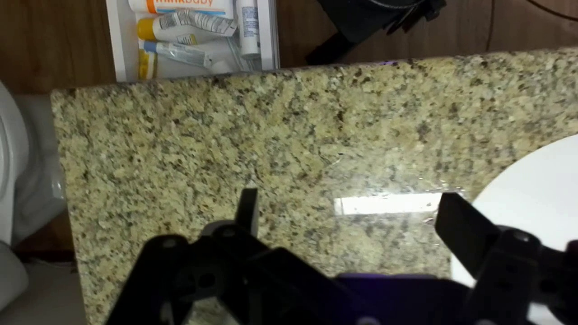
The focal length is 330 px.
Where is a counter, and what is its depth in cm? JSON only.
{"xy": [180, 140], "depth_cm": 45.2}
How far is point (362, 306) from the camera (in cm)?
7.4
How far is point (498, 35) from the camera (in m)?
1.18
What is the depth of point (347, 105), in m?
0.42
